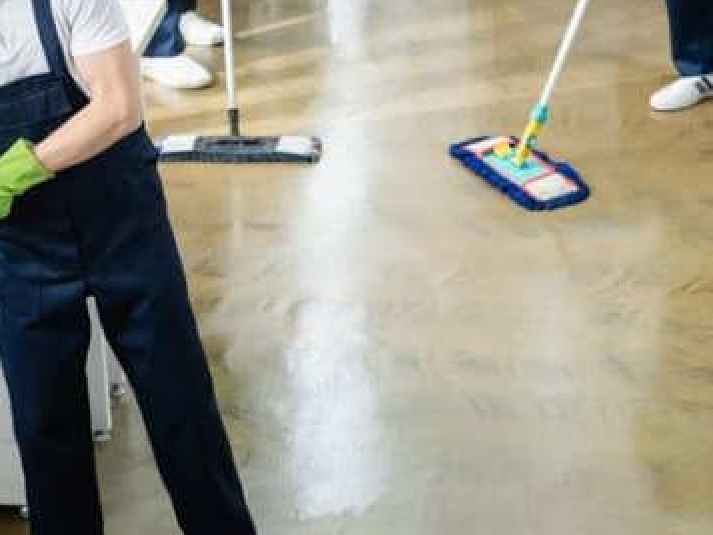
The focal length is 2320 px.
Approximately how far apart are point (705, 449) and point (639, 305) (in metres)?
0.65

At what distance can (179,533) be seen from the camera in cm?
455

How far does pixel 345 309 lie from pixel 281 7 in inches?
82.3

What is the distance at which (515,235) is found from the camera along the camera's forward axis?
18.7 ft

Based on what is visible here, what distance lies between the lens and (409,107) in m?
6.43

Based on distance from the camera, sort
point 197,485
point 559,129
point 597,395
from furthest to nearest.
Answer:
point 559,129 > point 597,395 > point 197,485

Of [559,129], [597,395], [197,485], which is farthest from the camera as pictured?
[559,129]

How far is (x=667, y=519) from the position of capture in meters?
4.52

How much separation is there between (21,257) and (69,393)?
0.28 metres

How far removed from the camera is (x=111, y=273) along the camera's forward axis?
389 cm

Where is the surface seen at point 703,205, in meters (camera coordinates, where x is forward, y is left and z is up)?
(5.79, -0.86, 0.15)

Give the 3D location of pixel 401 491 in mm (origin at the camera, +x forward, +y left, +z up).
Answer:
(4658, -90, -449)

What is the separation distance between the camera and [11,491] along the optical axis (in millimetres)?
4578

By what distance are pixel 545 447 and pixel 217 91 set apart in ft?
7.12

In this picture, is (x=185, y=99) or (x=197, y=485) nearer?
(x=197, y=485)

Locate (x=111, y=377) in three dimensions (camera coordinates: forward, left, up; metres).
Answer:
(5.05, 0.53, -0.24)

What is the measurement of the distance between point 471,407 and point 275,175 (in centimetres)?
132

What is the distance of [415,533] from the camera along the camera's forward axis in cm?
451

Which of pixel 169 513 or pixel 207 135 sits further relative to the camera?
pixel 207 135

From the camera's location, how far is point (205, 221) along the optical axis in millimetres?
5820

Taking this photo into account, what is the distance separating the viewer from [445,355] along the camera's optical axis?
203 inches

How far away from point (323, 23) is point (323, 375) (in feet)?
7.29
